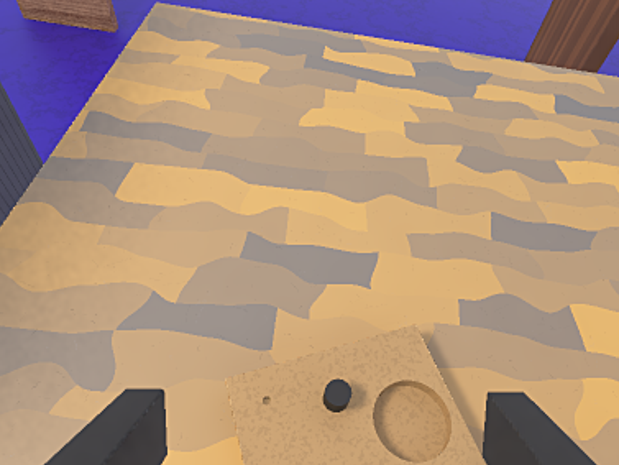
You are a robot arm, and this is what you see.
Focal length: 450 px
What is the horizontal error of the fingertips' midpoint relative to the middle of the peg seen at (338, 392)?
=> 73 mm.
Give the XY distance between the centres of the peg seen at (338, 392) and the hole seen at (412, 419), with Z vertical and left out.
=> 52 mm.
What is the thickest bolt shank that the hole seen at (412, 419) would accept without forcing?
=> 53 mm.
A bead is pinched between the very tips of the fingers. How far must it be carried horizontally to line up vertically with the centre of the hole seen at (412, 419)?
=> 95 mm.
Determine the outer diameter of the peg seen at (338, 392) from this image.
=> 18 mm.
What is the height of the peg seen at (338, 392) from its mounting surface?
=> 13 mm.
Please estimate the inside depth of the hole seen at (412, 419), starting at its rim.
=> 10 mm.
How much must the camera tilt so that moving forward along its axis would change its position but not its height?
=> 50°.
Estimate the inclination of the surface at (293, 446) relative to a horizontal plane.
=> 0°.
